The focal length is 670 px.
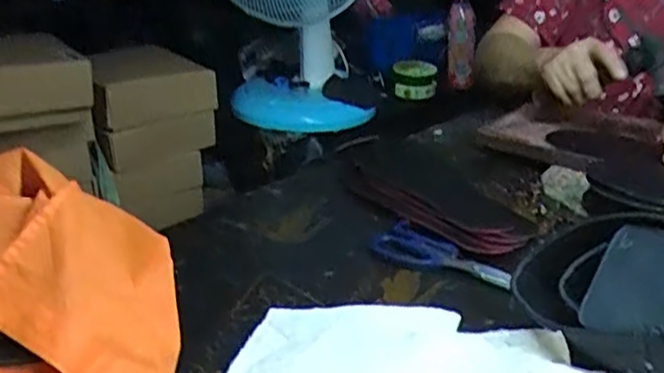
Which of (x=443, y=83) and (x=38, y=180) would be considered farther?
(x=443, y=83)

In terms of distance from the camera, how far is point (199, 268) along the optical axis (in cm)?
67.6

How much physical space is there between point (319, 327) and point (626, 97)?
0.733m

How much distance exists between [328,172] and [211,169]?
0.474 m

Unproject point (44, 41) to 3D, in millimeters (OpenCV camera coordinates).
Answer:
(-502, -254, 1165)

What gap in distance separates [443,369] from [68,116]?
2.485ft

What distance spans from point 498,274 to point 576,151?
0.247m

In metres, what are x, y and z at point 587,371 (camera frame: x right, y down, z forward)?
(0.188, 0.136, 0.489)

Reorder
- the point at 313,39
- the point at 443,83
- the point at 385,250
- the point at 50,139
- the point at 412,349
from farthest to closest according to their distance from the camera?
the point at 443,83
the point at 313,39
the point at 50,139
the point at 385,250
the point at 412,349

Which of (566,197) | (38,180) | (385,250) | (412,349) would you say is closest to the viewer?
(38,180)

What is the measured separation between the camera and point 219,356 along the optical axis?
56.2cm

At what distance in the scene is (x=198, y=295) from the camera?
63.6cm

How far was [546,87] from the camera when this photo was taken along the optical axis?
836 millimetres

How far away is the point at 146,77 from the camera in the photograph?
108.5 centimetres

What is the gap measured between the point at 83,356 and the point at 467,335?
308mm

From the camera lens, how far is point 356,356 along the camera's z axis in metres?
0.547

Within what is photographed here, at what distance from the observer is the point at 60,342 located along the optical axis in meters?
0.421

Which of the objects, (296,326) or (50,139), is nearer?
(296,326)

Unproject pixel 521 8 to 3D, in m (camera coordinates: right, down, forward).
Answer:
(0.308, -0.290, 1.082)

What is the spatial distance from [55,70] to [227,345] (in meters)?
0.581

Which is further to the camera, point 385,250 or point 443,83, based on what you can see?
point 443,83

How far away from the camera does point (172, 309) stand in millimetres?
476

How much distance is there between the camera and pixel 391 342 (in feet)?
1.838
